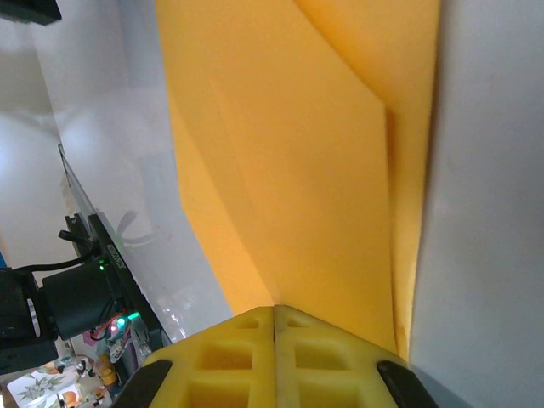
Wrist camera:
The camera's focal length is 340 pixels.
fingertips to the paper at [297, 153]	5cm
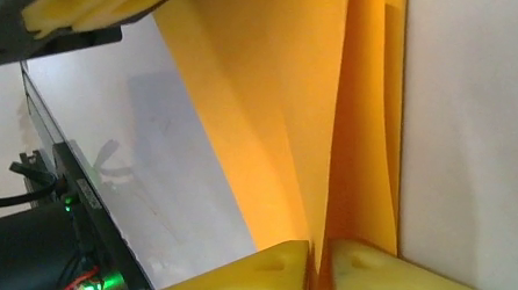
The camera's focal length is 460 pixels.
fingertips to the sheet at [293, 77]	4cm
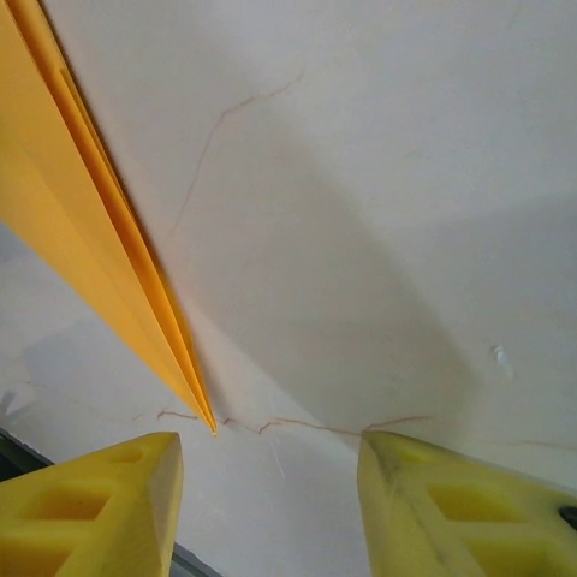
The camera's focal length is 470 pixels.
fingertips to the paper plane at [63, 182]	10cm
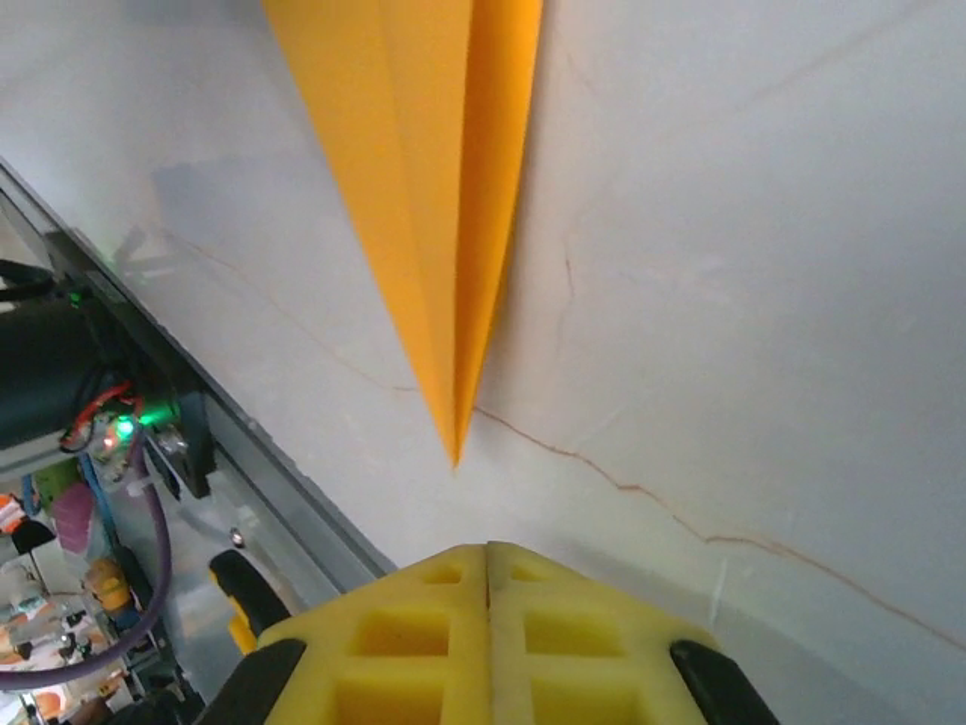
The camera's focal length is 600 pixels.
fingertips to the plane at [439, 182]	6cm
